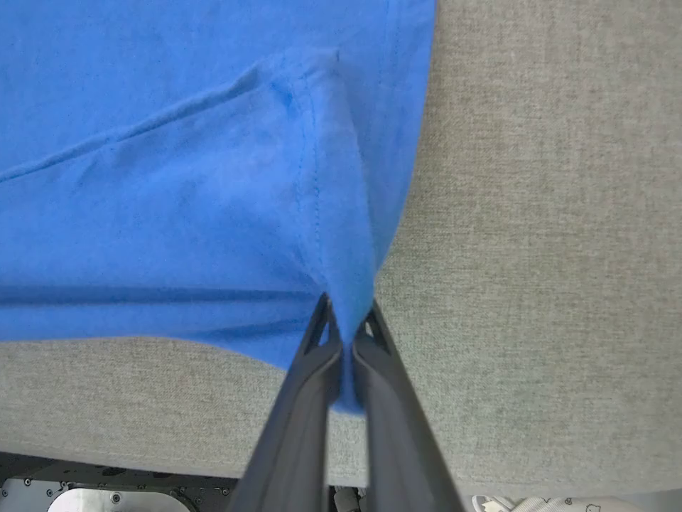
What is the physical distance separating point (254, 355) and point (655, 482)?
179 mm

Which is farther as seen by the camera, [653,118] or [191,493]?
[191,493]

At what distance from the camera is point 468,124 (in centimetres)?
13.8

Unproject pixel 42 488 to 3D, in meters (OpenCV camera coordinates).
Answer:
(-0.205, 0.158, 0.222)

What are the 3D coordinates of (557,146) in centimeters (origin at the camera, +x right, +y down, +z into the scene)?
(8.4, -4.2, 13.6)

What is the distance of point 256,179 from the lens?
131 millimetres

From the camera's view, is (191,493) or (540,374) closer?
(540,374)

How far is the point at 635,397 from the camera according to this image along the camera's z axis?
132 millimetres

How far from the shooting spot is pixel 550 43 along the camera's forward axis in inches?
5.53

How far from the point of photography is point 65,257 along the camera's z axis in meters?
0.14

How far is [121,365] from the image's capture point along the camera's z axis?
5.69 inches

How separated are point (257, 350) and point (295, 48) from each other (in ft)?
0.39

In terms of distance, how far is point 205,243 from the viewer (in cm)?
13.5

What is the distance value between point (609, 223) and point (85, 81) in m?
0.21

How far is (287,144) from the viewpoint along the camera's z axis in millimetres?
133

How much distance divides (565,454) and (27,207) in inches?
9.53

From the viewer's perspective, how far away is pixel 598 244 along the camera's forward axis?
0.13m

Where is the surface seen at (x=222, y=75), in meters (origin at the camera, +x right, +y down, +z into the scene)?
(-0.046, -0.070, 0.142)

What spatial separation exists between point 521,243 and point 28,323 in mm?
202

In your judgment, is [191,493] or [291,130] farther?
[191,493]

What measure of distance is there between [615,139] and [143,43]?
18.9 centimetres
